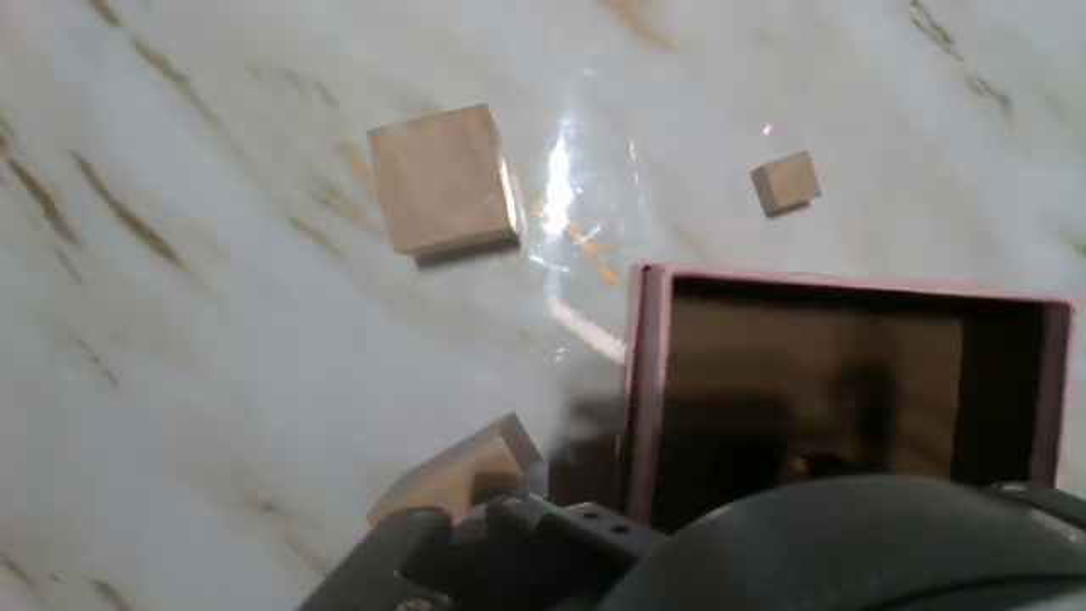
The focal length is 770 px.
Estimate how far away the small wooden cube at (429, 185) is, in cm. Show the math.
Physical span ≈ 5.0 cm
Edge pixels: (379, 196), (506, 170)
Span in the image = sqrt((506 - 379)^2 + (196 - 170)^2) = 130 px
Distance from the camera = focal length * physical span / span in the image = 770 * 5.0 / 130 = 29.6 cm
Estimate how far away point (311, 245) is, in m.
0.35
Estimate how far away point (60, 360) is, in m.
0.35
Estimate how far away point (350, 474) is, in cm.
34.9
